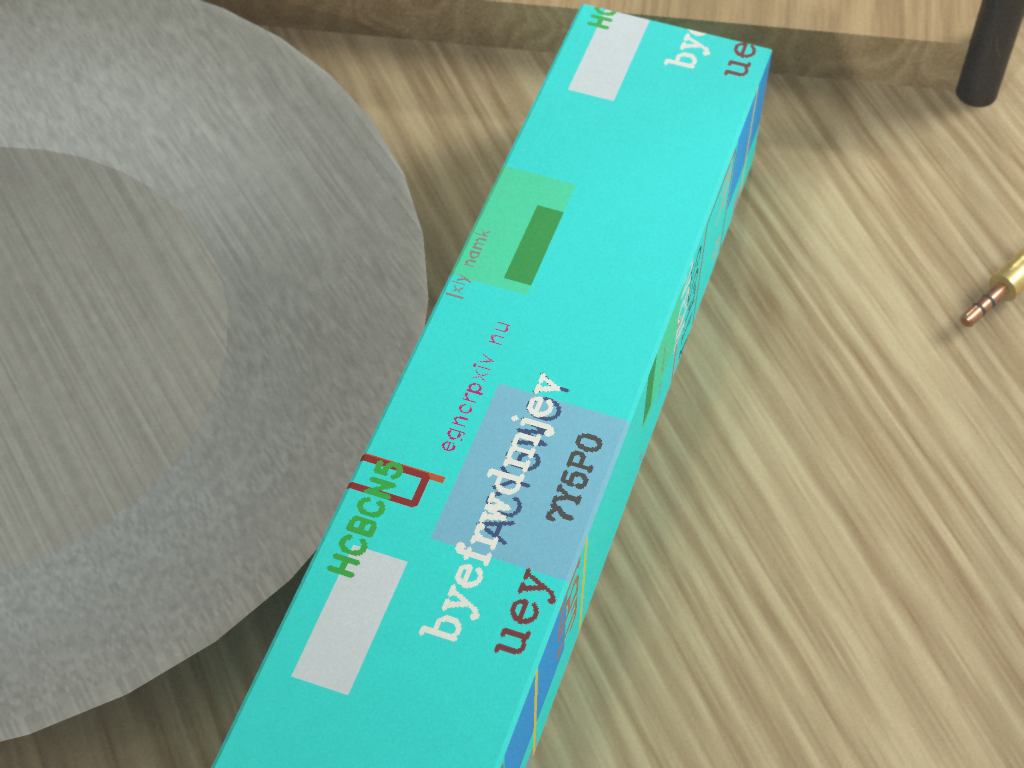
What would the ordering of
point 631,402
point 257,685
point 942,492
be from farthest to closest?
point 942,492 > point 631,402 > point 257,685

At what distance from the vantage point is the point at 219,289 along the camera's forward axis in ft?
1.241

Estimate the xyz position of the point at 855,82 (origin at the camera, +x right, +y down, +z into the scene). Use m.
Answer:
(0.087, -0.076, 0.423)

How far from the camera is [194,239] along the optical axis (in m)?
0.387

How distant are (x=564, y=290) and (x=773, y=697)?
0.090 metres

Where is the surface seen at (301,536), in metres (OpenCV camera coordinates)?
(-0.041, 0.029, 0.323)

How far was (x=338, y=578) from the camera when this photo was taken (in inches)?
11.71

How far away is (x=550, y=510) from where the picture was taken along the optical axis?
306mm

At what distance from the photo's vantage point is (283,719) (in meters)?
0.282

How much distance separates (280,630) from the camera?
0.292 m

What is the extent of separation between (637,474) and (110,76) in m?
0.164

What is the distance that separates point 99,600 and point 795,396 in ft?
0.502

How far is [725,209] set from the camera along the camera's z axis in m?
0.376

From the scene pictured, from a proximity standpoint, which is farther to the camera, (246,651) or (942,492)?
(942,492)

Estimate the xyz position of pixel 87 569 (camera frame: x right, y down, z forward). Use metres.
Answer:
(-0.084, 0.037, 0.332)

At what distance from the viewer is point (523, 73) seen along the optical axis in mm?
424

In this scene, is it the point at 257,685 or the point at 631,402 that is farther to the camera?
the point at 631,402

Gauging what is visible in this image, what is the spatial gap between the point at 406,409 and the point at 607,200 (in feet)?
0.218

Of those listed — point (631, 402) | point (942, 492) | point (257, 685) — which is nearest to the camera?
point (257, 685)

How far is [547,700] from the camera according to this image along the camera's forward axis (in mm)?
314

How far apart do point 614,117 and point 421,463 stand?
9.7cm

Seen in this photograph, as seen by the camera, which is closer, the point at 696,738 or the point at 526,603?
the point at 526,603
